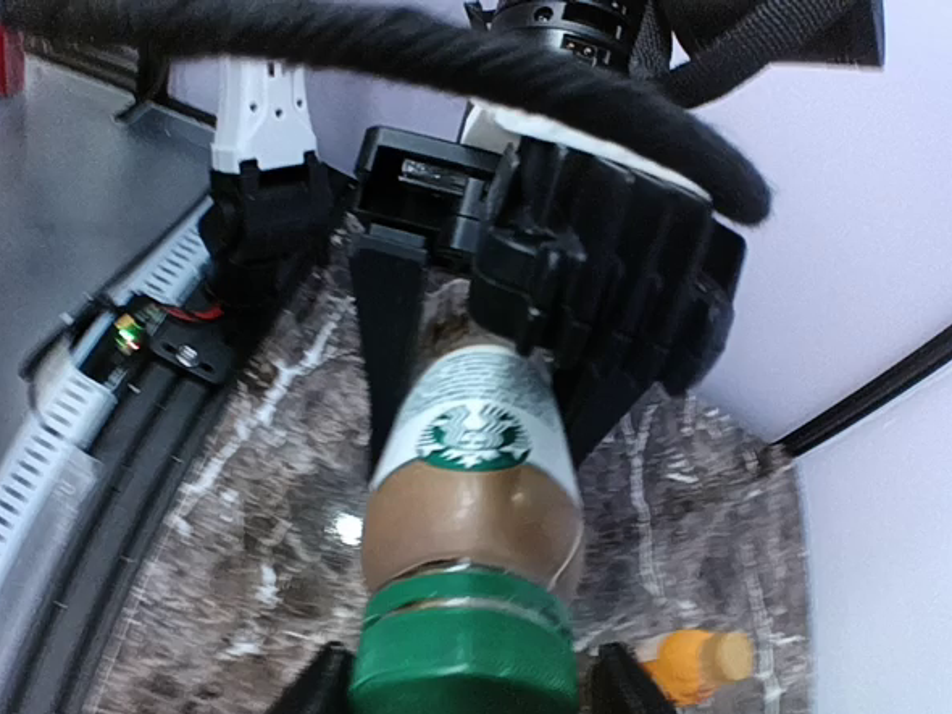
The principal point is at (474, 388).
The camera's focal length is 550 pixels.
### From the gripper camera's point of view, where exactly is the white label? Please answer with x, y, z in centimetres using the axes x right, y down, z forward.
0.1, 0.5, 11.5

